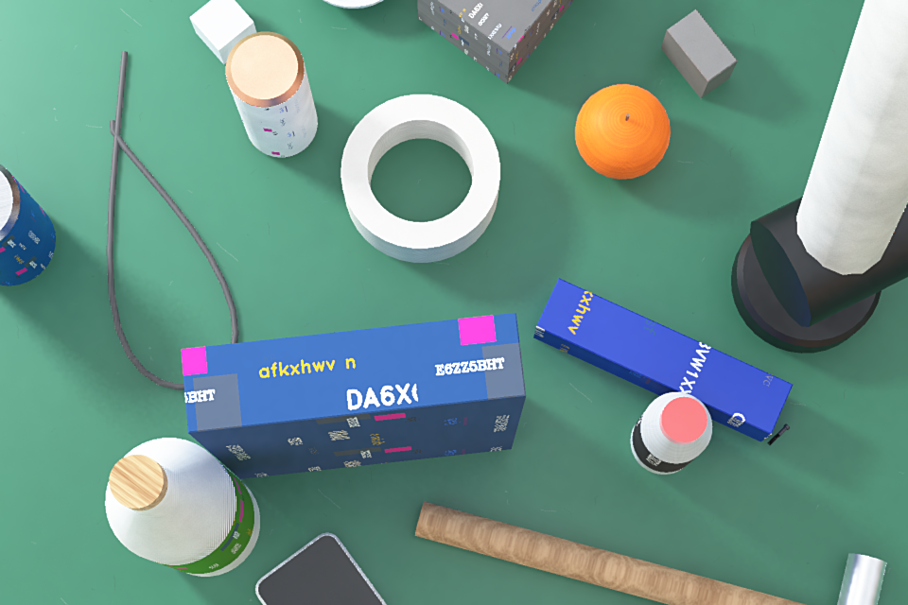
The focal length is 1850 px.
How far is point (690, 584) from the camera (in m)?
1.28
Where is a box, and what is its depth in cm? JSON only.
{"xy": [661, 359], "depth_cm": 129.0}
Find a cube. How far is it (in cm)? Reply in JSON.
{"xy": [222, 25], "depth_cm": 135.0}
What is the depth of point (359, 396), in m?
1.06
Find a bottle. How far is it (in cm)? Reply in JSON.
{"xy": [182, 508], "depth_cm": 108.4}
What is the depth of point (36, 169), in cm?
136.3
